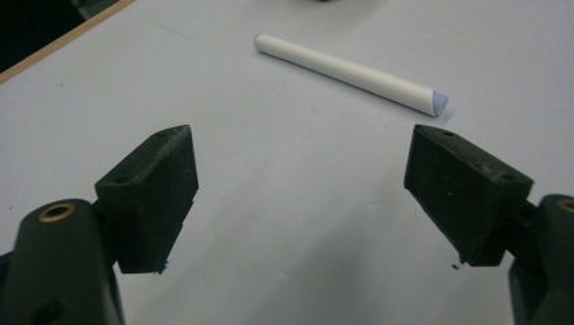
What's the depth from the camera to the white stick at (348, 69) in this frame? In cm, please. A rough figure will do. about 18 cm
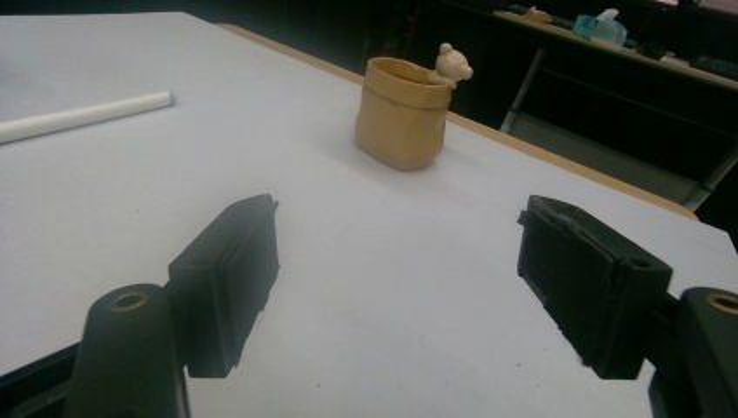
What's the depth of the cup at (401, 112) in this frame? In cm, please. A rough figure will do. about 31 cm
